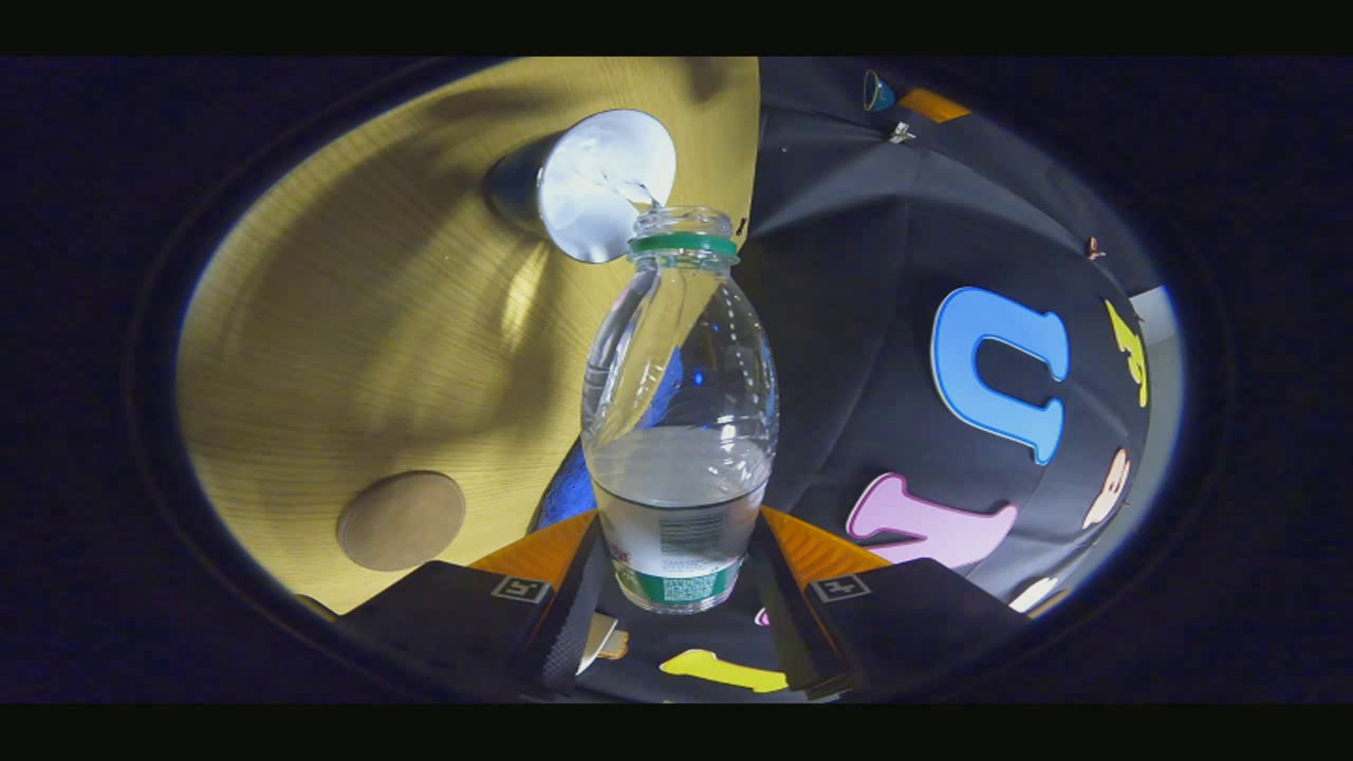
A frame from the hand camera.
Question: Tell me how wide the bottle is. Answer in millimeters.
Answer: 59 mm

